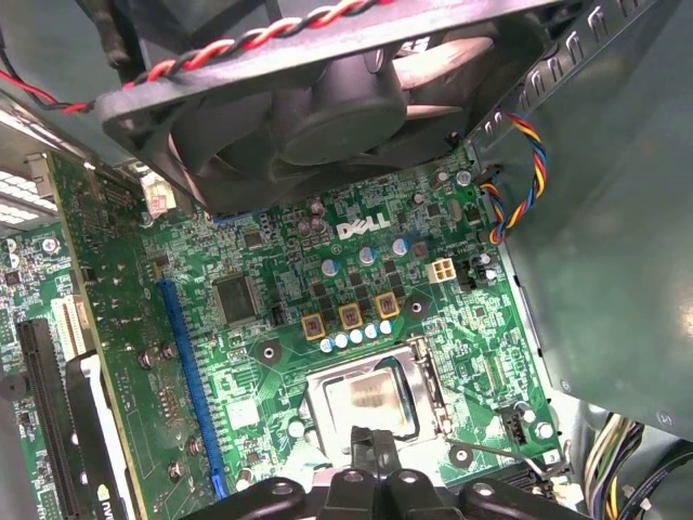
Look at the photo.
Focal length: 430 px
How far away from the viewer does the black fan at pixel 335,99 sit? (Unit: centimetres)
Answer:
Somewhere near 10.0 centimetres.
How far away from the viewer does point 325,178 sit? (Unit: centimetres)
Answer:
Somewhere near 16.3 centimetres.
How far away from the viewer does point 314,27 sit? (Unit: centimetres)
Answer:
Somewhere near 6.2 centimetres.
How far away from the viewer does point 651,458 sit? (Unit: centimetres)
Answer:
Somewhere near 22.5 centimetres.
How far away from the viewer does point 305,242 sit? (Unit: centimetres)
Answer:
Somewhere near 21.2 centimetres.
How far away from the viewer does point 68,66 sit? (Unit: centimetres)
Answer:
Somewhere near 9.5 centimetres.
